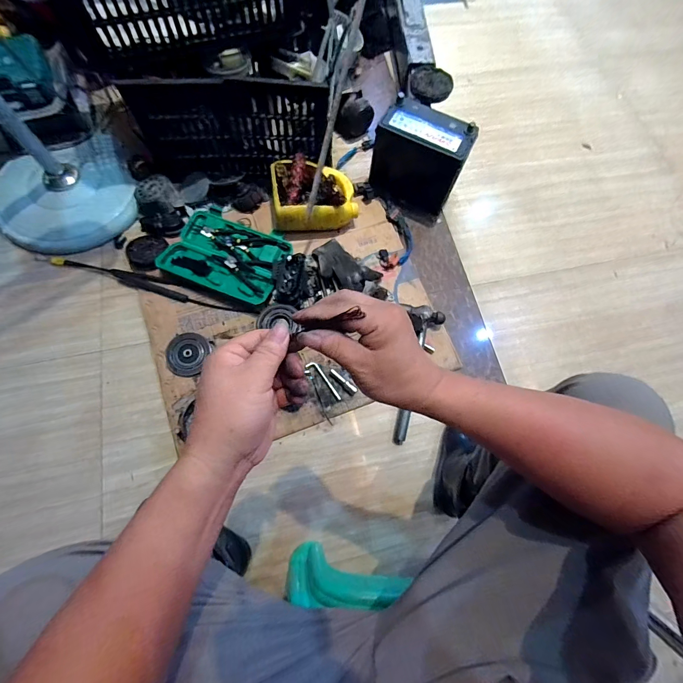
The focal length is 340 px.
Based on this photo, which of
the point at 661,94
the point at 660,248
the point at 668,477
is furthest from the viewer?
the point at 661,94

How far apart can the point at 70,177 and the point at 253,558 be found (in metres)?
1.082

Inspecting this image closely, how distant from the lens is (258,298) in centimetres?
84.5

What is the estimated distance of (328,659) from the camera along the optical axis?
355 millimetres

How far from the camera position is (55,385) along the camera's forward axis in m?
0.780

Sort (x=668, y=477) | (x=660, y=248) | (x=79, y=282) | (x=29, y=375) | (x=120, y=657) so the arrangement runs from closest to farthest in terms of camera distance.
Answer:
(x=120, y=657), (x=668, y=477), (x=29, y=375), (x=79, y=282), (x=660, y=248)

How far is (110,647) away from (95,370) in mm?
750

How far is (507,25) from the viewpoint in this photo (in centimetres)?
125.9

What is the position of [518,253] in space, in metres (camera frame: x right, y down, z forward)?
(0.509, -0.253, 0.981)

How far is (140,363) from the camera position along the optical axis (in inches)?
32.66

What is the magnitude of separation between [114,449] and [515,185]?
4.134 feet

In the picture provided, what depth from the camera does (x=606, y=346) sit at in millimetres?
923

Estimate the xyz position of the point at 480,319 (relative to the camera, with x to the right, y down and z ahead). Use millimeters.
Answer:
(370, -59, 906)

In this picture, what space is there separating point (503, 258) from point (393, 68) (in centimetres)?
83.7

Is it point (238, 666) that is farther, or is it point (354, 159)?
point (354, 159)

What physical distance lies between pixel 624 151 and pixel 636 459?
4.224 feet

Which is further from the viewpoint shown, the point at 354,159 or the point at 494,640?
the point at 354,159

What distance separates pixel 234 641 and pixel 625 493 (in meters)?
0.366

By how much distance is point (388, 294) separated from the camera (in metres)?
0.897

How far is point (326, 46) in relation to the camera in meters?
0.808

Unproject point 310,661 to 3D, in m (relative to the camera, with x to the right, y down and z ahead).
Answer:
(-0.032, 0.330, 0.351)

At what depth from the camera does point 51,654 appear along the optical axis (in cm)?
20.5
